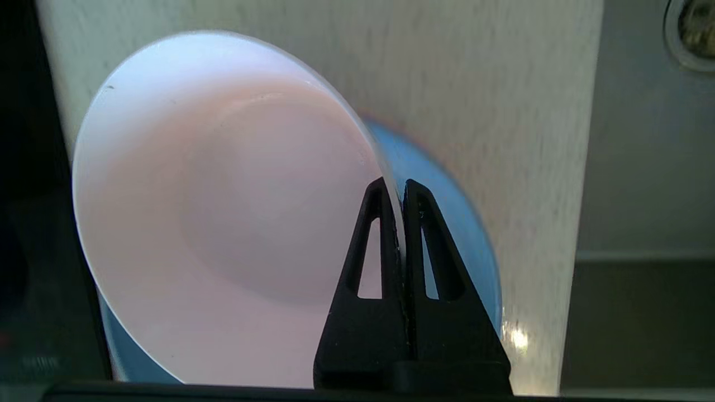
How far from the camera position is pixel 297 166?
0.197 metres

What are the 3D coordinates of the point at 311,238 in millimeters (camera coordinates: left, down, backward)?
(26, 18, -205)

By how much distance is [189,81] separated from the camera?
0.539 feet

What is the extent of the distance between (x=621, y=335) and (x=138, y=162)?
0.384 m

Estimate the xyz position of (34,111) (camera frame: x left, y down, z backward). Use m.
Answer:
(0.177, -0.052, -0.197)

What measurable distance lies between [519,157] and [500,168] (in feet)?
0.040

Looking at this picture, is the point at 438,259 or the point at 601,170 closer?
the point at 438,259

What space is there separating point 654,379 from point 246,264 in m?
0.301

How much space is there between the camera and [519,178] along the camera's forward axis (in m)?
0.210

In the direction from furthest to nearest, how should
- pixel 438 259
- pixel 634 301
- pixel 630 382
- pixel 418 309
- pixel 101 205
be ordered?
pixel 634 301 → pixel 630 382 → pixel 101 205 → pixel 438 259 → pixel 418 309

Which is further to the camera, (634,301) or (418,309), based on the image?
(634,301)

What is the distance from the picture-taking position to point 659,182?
420 millimetres

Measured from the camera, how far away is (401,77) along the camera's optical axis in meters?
0.198

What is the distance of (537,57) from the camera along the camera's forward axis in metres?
0.196

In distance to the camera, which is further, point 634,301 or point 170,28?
point 634,301

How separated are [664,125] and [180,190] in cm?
49.9

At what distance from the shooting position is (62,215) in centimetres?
21.0

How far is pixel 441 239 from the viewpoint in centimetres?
10.8

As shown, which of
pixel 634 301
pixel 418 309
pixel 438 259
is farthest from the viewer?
pixel 634 301

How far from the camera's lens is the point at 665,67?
39.4cm

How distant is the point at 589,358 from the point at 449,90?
0.240m

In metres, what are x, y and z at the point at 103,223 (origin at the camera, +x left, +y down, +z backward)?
(0.123, 0.009, -0.173)

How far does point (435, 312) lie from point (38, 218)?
0.242m
